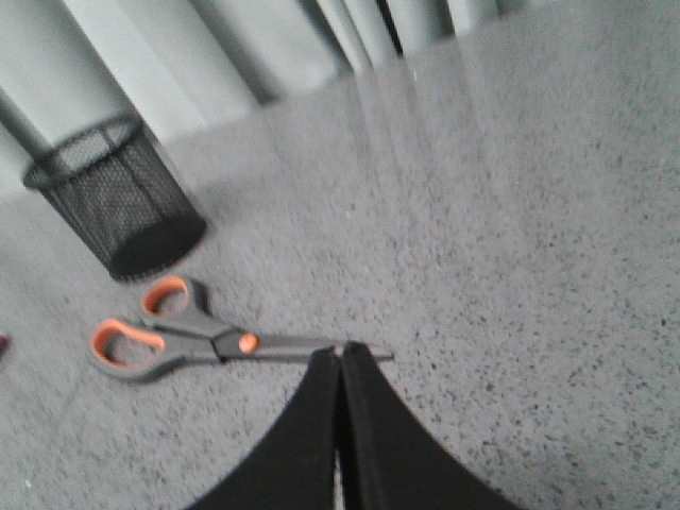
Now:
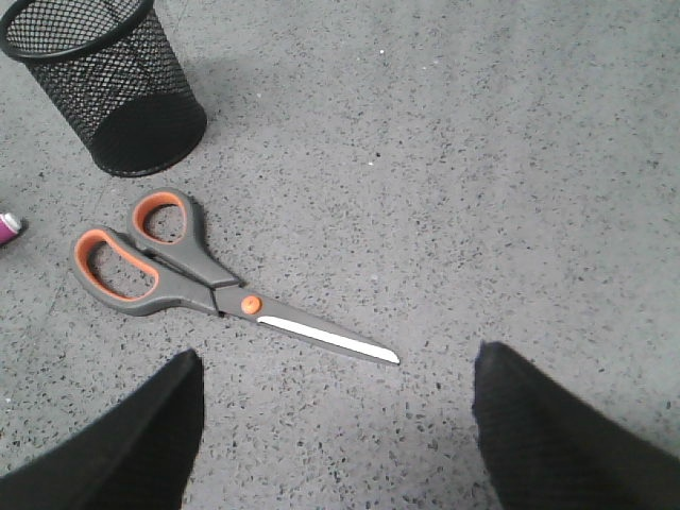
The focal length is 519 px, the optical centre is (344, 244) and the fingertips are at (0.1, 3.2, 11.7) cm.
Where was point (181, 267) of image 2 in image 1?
[183, 330]
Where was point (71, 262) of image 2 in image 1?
[88, 354]
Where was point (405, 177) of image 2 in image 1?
[379, 216]
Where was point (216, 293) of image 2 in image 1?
[216, 343]
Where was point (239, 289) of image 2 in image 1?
[237, 334]
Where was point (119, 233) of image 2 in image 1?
[130, 320]
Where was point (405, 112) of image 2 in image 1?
[373, 171]
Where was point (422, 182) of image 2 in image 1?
[394, 215]
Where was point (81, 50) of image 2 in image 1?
[82, 170]
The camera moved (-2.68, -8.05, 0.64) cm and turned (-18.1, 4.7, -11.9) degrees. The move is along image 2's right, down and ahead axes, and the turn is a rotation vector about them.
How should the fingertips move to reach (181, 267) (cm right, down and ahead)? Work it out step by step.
In image 1: (183, 330)
Lens distortion: small
With the camera's turn undone = (183, 330) rotated by (18.1, -4.7, 11.9) degrees = (136, 125)
Parallax in y = 125 - 267 = -142 px
Pixels from centre = 125 - 244 = -119 px
Depth = (focal length * move down - pixels from centre * move ahead) / parallax = (519 * (-8.05) - (-119) * 0.64) / (-142) = (-4177.95 - (-76.16)) / (-142) = -4101.79 / (-142) = 28.9 cm
Right of the camera = (x - centre x) * depth / focal length = (181 - 344) * 28.9 / 519 = -9.1 cm
Down from the camera = (y - centre y) * depth / focal length = (267 - 244) * 28.9 / 519 = 1.3 cm
Offset = (right, down, depth) - fingertips = (-9.1, 1.3, 28.9) - (0.1, 3.2, 11.7) = (-9.2, -1.9, 17.2) cm
Between the fingers? no
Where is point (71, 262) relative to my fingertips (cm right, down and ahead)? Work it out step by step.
In image 1: (88, 354)
Lens distortion: small
With the camera's turn undone = (88, 354) rotated by (18.1, -4.7, 11.9) degrees = (32, 128)
Parallax in y = 128 - 262 = -134 px
Pixels from centre = 128 - 244 = -116 px
Depth = (focal length * move down - pixels from centre * move ahead) / parallax = (519 * (-8.05) - (-116) * 0.64) / (-134) = (-4177.95 - (-74.24)) / (-134) = -4103.71 / (-134) = 30.6 cm
Right of the camera ~ -15.8 cm
Down from the camera ~ 1.1 cm
Offset = (right, down, depth) - fingertips = (-15.8, 1.1, 30.6) - (0.1, 3.2, 11.7) = (-15.9, -2.1, 18.9) cm
Between the fingers? no
